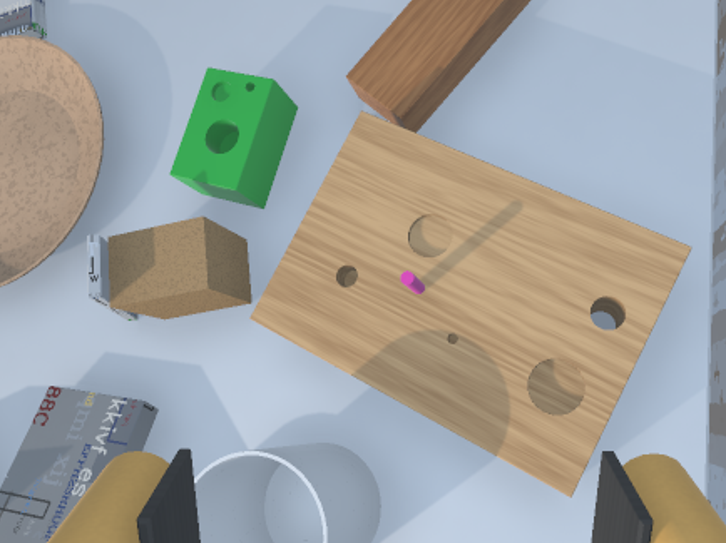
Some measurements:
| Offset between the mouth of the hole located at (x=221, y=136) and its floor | 0.019 metres |
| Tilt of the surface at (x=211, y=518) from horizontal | 89° |
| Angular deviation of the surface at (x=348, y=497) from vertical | 1° |
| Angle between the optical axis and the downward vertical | 21° |
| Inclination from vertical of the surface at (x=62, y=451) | 72° |
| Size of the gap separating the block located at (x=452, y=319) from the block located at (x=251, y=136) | 0.060 metres |
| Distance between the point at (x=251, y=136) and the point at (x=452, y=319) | 0.188 metres |
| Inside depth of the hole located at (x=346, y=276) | 0.015 metres |
